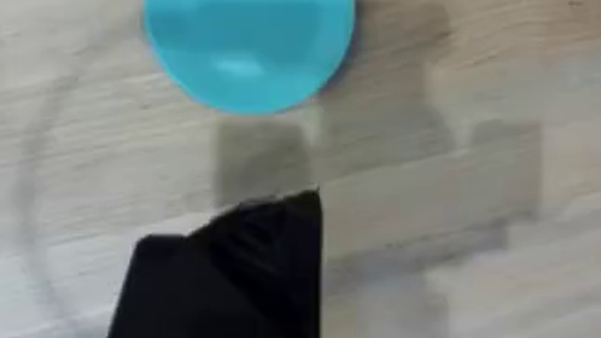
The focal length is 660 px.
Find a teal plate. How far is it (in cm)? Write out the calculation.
Pixel: (249, 4)
Endpoints: (143, 8), (355, 8)
Size in the image = 355 - 143 = 212 px
Physical size ≈ 11.7 cm
Depth = focal length × physical size / size in the image = 660 × 11.7 / 212 = 36.4 cm
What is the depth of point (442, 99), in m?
0.390
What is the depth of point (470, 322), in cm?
40.8
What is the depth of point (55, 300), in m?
0.387
